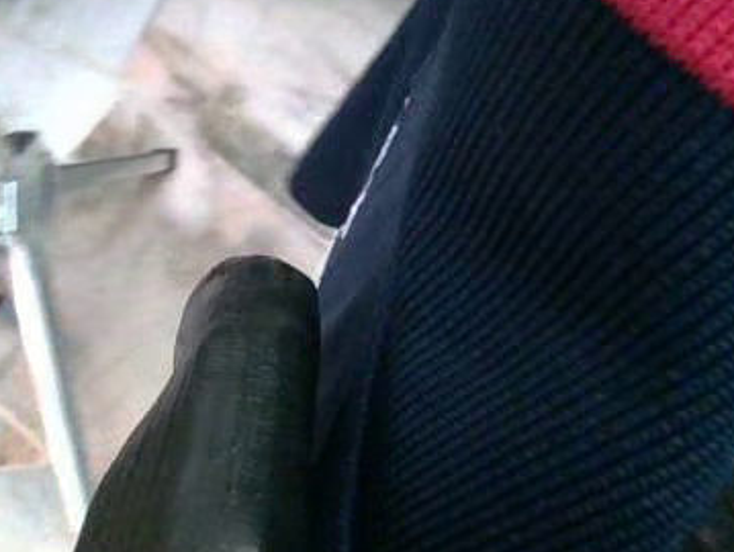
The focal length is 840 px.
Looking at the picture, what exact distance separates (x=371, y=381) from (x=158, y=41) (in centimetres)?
95.2

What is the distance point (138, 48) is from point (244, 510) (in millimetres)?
961

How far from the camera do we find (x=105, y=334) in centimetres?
79.0

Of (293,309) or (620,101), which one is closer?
(620,101)

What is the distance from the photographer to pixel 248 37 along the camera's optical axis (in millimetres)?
947

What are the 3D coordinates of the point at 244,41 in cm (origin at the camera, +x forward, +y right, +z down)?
(94.4, -14.3, -27.4)

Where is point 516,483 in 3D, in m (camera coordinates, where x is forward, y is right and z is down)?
(0.057, 0.010, 0.014)

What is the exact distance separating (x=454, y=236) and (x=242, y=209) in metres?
0.804

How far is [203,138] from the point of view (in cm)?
88.7

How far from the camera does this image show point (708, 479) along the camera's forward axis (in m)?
0.057

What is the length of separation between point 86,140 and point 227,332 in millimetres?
873

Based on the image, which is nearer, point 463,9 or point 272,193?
point 463,9

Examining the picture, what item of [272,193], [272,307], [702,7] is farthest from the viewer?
[272,193]

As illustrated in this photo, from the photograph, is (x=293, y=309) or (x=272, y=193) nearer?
(x=293, y=309)

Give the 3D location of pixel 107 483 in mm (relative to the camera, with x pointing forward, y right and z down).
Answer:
(65, -20, 16)

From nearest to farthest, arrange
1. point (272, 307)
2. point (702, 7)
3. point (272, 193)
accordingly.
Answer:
1. point (702, 7)
2. point (272, 307)
3. point (272, 193)

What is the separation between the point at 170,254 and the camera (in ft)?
2.714

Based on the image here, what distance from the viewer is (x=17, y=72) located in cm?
91.5

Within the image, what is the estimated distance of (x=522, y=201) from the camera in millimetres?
58

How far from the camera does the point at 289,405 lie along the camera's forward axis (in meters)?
0.065

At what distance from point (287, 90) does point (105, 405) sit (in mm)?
395

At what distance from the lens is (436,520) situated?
0.196 ft
